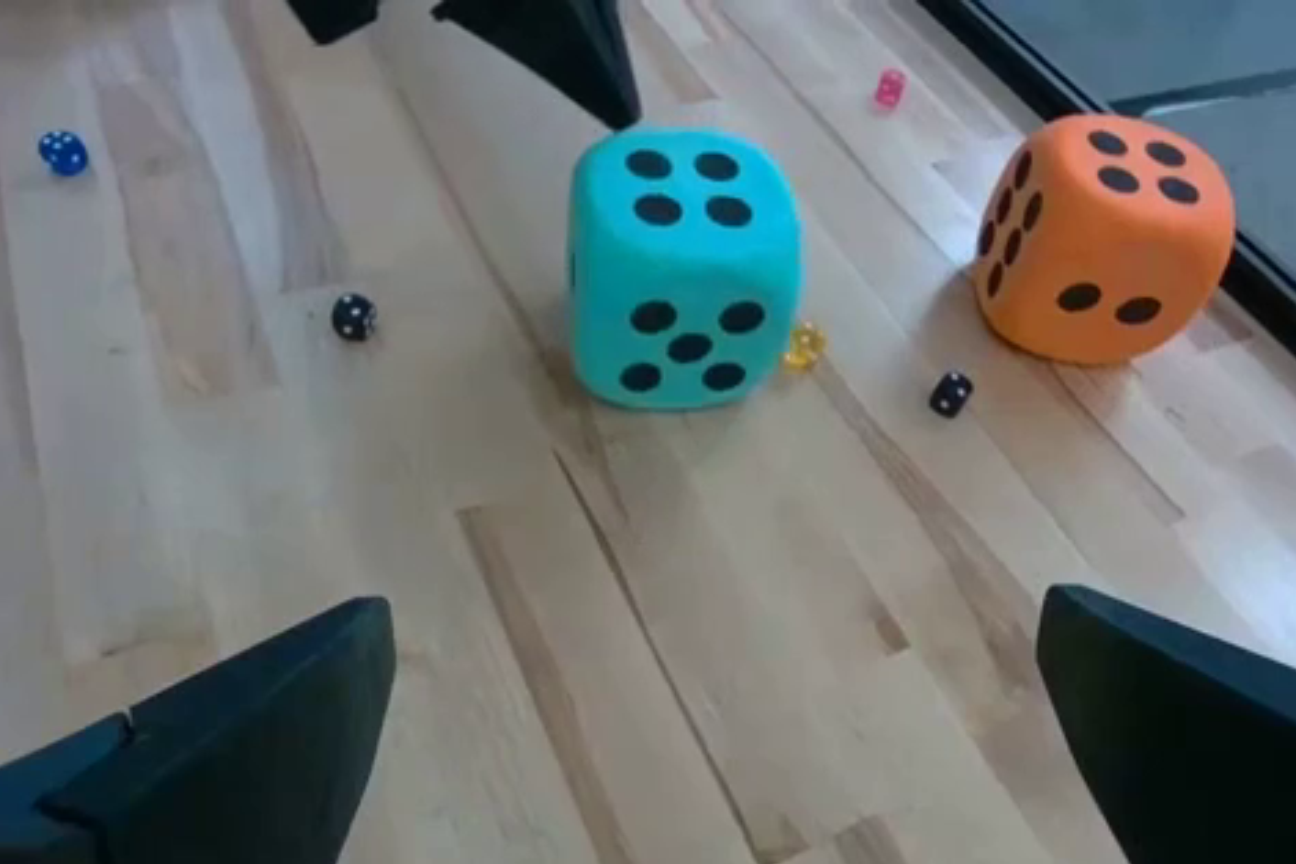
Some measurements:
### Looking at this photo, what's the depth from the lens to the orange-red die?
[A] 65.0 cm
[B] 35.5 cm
[B] 35.5 cm

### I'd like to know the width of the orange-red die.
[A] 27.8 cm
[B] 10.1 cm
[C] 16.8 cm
[B] 10.1 cm

